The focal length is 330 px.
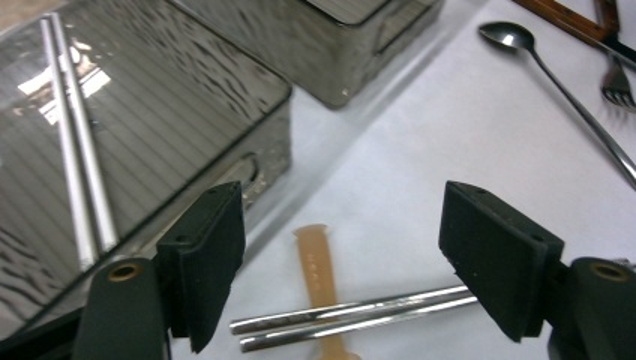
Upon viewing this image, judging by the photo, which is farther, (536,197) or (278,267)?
(536,197)

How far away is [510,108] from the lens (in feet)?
0.826

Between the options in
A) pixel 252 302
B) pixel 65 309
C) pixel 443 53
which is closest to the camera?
pixel 65 309

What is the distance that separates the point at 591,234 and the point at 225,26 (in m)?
0.304

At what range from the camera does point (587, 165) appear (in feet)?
0.762

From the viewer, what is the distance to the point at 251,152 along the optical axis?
15.9cm

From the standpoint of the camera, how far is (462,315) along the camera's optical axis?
18.7 centimetres

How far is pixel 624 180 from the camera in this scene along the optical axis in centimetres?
22.8

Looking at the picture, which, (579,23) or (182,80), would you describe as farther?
(579,23)

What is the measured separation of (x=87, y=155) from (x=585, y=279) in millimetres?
261

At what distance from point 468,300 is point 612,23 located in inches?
11.08

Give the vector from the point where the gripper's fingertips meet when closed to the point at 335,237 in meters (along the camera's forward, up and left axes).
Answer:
(0.090, -0.028, -0.001)

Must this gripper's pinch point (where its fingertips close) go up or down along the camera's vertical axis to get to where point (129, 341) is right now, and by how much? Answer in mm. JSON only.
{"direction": "down", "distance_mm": 17}

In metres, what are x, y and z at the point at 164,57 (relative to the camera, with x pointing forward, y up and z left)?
(0.255, 0.097, 0.121)

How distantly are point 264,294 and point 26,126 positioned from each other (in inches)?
8.14

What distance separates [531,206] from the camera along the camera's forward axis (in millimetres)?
218

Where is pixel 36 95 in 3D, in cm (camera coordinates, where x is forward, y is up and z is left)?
(23.9, 6.3, 20.8)

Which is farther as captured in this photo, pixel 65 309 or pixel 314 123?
pixel 314 123

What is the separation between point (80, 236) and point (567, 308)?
0.231 m

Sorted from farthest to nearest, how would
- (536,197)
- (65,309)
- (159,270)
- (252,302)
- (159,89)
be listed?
(159,89) → (536,197) → (252,302) → (65,309) → (159,270)

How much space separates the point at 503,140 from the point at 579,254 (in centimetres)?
8.9

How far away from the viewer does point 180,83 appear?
0.813ft

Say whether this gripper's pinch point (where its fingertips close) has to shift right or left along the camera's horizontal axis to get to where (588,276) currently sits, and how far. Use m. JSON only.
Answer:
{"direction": "right", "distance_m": 0.042}

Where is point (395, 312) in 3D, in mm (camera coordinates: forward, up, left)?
(186, -76, -44)

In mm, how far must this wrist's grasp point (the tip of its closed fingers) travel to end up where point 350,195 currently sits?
104

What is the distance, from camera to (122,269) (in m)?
0.066

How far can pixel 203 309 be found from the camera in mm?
70
